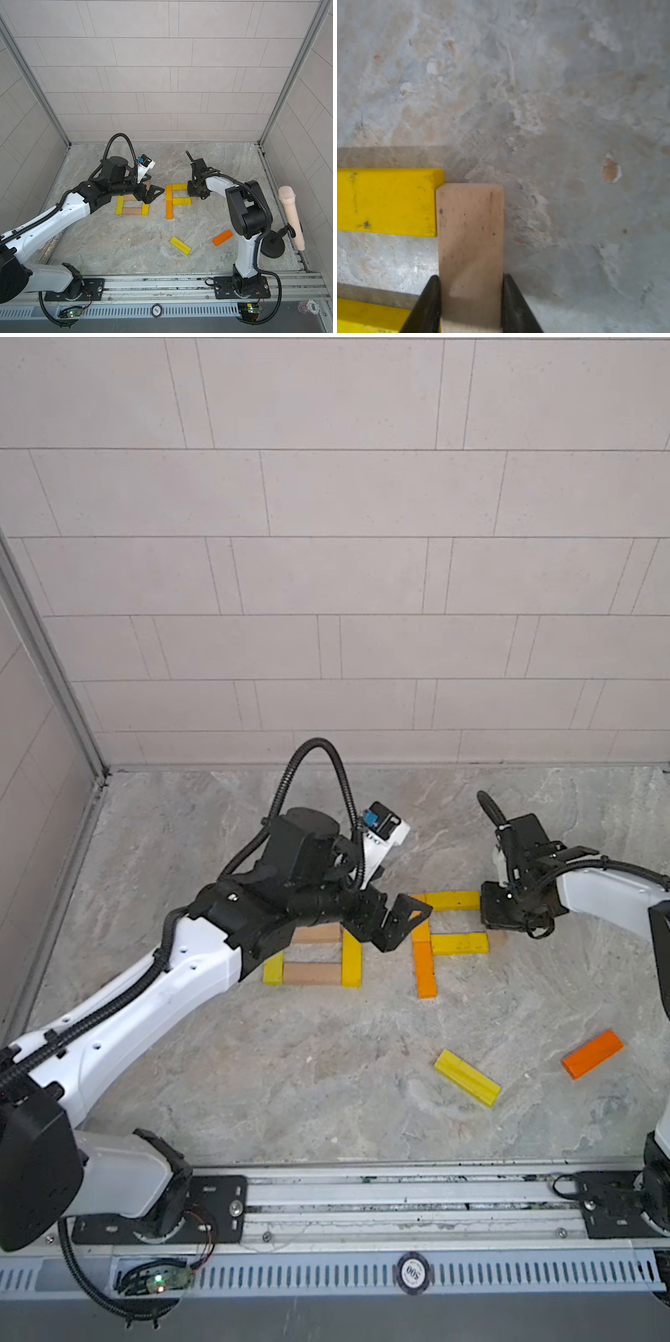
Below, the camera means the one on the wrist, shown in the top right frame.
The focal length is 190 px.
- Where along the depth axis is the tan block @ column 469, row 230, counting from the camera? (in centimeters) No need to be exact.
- Roughly 8 centimeters.
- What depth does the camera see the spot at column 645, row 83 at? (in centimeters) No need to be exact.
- I'd estimate 9 centimeters.
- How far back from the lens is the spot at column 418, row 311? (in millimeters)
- Roughly 63 millimeters from the viewpoint.
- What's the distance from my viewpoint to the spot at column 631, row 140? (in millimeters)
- Its depth is about 95 millimeters.
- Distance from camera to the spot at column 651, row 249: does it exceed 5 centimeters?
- yes
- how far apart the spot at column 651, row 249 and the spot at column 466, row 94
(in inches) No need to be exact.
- Approximately 4 inches.
